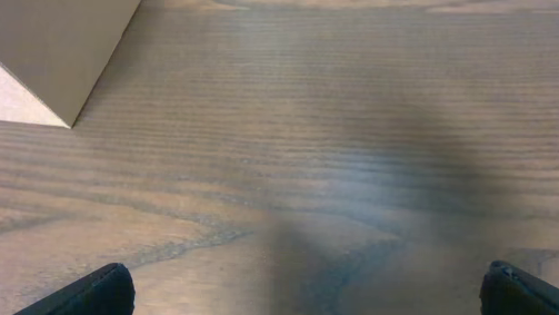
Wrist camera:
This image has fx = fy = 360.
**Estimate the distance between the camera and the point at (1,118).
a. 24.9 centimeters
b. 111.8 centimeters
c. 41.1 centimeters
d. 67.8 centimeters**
a

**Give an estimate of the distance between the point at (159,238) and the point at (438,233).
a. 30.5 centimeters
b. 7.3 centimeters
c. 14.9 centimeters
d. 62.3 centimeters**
c

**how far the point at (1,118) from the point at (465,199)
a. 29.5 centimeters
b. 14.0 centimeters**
a

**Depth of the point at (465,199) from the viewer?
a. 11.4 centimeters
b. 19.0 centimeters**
b

